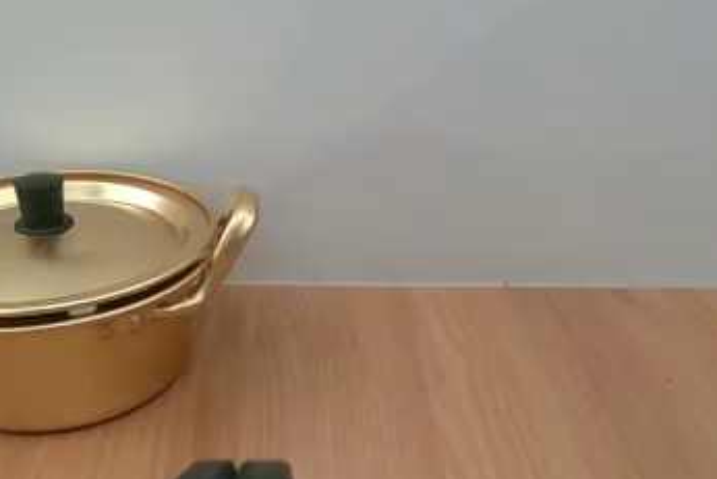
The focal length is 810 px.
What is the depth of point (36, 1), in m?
0.42
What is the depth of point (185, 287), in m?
0.36
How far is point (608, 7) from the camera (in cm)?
43.1
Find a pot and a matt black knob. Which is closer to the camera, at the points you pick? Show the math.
Pot: at (44, 307), depth ~ 31.9 cm
Matt black knob: at (38, 189), depth ~ 39.3 cm
Depths: 31.9 < 39.3
Answer: pot
